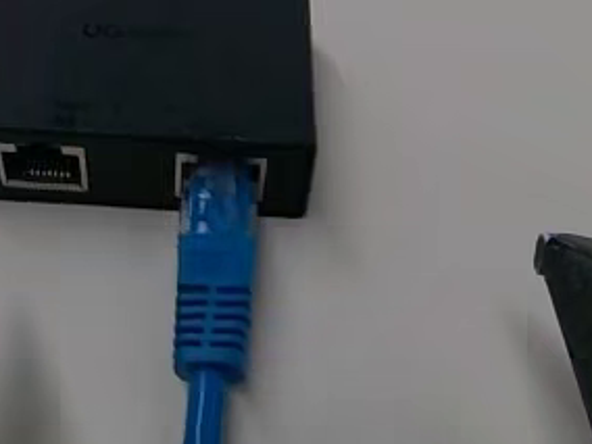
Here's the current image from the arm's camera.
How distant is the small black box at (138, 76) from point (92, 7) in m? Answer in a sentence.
The distance of point (92, 7) from the small black box at (138, 76) is about 0.018 m.
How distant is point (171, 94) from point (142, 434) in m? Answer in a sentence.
The distance of point (142, 434) from point (171, 94) is about 0.050 m.
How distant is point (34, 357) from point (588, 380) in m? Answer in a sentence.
The distance of point (588, 380) from point (34, 357) is about 0.072 m.
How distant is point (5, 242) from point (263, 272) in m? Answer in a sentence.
The distance of point (263, 272) from point (5, 242) is about 0.041 m.
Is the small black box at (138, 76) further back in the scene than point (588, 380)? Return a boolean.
True
